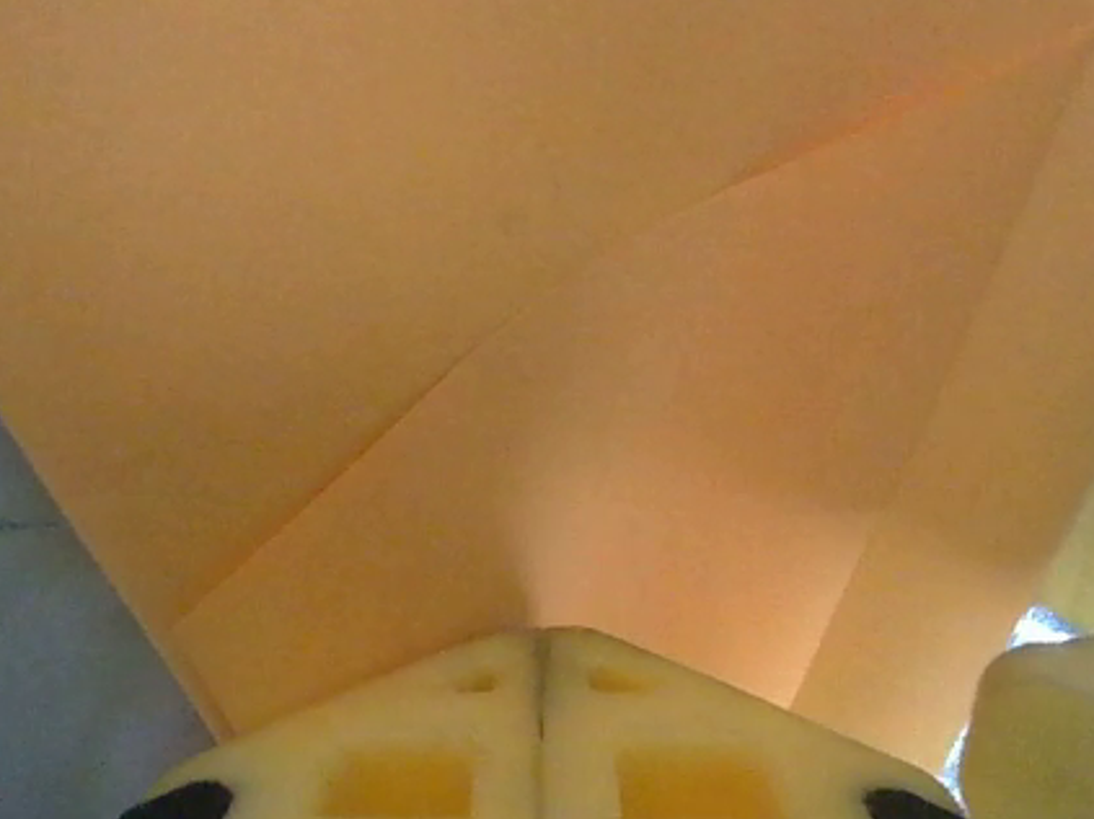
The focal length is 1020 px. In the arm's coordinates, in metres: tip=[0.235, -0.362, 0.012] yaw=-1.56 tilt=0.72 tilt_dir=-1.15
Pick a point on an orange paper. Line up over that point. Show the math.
Orange paper: pixel (492, 158)
Spot straight below the gripper: (542, 618)
Offset right in the picture ≈ -0.007 m
Offset up in the picture ≈ 0.043 m
Picture right, in the arm's axes = (cos(yaw), sin(yaw)) = (cos(-1.56), sin(-1.56)) = (0.011, -1.000)
Picture up, in the arm's axes = (-sin(yaw), cos(yaw)) = (1.000, 0.011)
Move = offset right * picture right + offset up * picture up = -0.007 * (0.011, -1.000) + 0.043 * (1.000, 0.011) = (0.043, 0.007) m
New position = tip + move = (0.235, -0.362) + (0.043, 0.007) = (0.278, -0.355) m
Distance to move = sqrt(0.043^2 + 0.007^2) = 0.044 m
Lined up before moving (within 0.02 m)? 0.044 >= 0.02, so no
